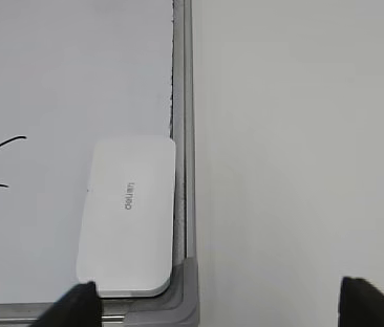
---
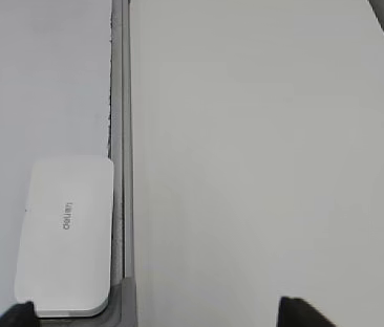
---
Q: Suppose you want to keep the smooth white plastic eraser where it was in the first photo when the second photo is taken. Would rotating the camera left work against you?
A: no
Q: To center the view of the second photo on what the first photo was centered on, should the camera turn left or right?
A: left
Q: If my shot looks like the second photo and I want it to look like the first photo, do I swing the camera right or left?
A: left
